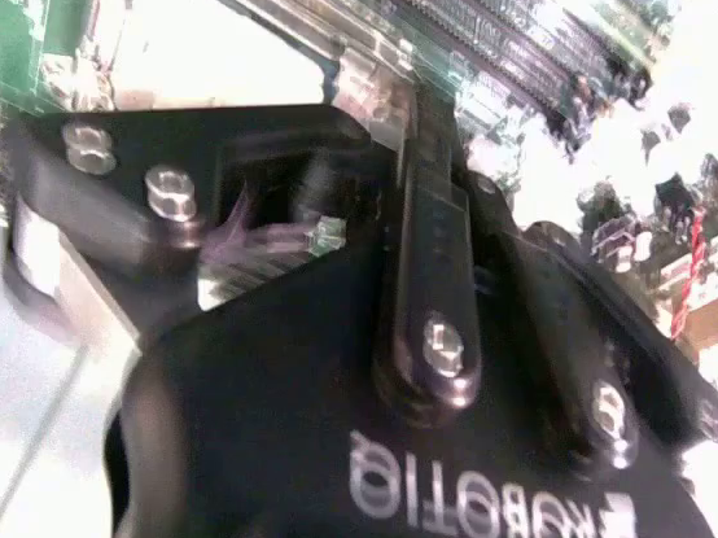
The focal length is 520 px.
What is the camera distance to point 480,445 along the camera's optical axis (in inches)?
2.48

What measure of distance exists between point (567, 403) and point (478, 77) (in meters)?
0.102

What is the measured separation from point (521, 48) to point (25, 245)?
0.120 m

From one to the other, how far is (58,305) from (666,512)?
9.3cm

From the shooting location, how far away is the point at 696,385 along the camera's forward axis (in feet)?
0.274

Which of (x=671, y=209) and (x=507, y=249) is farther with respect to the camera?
(x=671, y=209)

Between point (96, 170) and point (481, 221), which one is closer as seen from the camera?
point (96, 170)

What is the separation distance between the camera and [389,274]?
0.254 feet

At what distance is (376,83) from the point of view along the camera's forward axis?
142 millimetres

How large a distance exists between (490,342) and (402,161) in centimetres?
4.1

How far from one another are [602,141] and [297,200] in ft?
0.312

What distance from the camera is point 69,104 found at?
0.522 ft

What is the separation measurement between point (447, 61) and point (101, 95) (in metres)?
0.099

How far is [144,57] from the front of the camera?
14.0 cm

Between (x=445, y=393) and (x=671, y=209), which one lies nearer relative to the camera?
(x=445, y=393)

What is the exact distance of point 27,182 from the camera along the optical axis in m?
0.077

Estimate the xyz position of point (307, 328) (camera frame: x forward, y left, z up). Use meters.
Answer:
(0.068, 0.007, -0.008)

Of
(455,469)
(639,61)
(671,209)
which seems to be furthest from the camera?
(671,209)

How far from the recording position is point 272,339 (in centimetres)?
6.5

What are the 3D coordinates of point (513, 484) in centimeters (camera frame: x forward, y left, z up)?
(6.1, -1.9, -2.6)

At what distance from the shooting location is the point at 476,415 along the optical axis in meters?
0.067

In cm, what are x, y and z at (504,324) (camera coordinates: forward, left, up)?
(8.4, -2.4, -0.9)

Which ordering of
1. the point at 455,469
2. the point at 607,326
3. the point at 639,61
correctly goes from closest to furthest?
the point at 455,469 < the point at 607,326 < the point at 639,61
